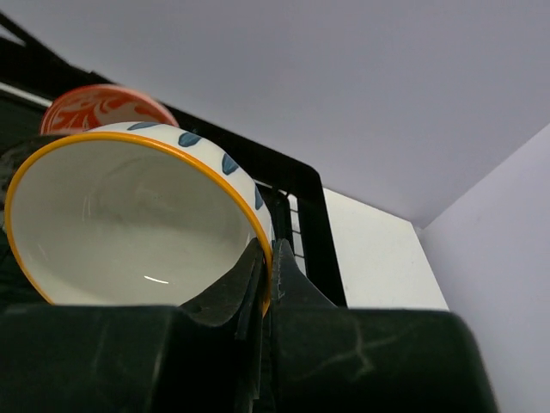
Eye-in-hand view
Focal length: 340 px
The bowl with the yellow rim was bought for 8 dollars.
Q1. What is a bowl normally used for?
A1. It is used for holding or serving food.

Q2. From this vantage point, how far off is the surface at (340, 107) in centimetres? A rough figure will do.
A2. The camera is 50 cm from the surface at (340, 107).

Q3. Please verify whether the lens is less than 22 cm from the cream bowl at pixel (130, 216). Yes or no?
A3. yes

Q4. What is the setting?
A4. Indoors, by a black rack

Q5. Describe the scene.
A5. A white bowl with an orange-yellow rim and blue marks on its outside is tilted on its side, with the dark gripper jaws at its edge. Behind it are a red patterned piece of dishware and a black rack. Plain pale walls or a ceiling fill the background.

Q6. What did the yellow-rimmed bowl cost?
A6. It cost 8 dollars.

